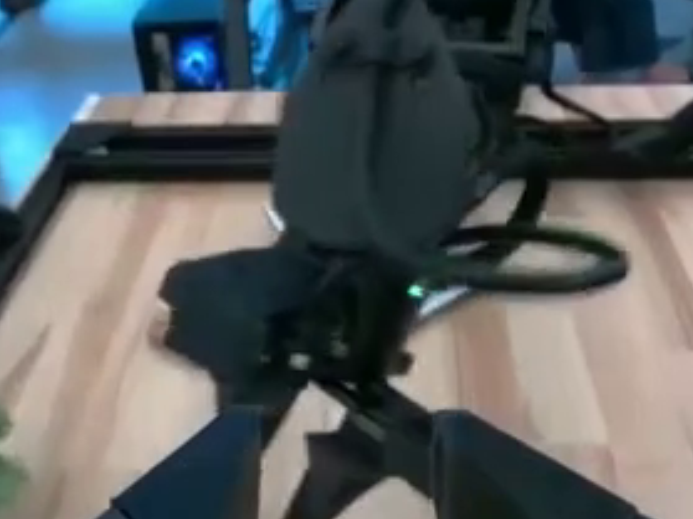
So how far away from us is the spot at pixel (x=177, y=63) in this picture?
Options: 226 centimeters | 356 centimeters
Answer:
226 centimeters
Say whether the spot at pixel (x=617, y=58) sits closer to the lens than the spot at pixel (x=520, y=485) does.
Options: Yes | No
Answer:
No
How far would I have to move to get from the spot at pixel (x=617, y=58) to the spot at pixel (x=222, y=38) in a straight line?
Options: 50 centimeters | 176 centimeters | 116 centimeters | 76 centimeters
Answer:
116 centimeters
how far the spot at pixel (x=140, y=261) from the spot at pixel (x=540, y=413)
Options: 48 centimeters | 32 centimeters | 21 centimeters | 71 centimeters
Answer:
32 centimeters
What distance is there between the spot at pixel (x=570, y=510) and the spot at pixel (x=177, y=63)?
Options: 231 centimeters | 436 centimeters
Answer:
231 centimeters
